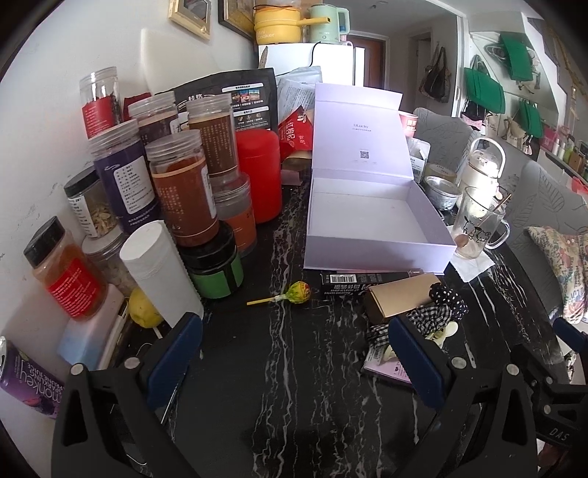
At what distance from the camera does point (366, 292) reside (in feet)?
0.82

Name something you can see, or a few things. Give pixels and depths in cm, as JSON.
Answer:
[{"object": "open lilac box", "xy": [371, 220], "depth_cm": 39.8}, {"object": "tan carton", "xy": [401, 300], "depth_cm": 22.7}, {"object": "lollipop", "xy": [298, 292], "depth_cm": 25.9}]

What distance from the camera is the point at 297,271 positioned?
31.6cm

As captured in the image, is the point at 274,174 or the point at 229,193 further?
the point at 274,174

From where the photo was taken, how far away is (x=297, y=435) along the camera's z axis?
6.22 inches

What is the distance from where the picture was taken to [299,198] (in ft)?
1.54

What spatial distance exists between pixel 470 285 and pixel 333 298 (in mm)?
236

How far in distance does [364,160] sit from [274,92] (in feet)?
0.78

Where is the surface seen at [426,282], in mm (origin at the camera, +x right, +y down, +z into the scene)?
(166, 42, 243)

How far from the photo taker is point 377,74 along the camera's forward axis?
278.0 centimetres

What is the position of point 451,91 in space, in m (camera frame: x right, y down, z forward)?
(1.453, -1.442, 1.293)

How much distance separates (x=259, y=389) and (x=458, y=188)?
0.56 m

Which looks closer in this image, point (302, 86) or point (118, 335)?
point (118, 335)

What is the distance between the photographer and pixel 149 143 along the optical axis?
0.583 ft

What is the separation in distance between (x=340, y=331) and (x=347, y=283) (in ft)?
0.19

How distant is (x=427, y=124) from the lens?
75.0 cm

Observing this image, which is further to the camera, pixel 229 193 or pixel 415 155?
pixel 415 155

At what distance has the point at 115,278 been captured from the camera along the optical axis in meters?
0.21
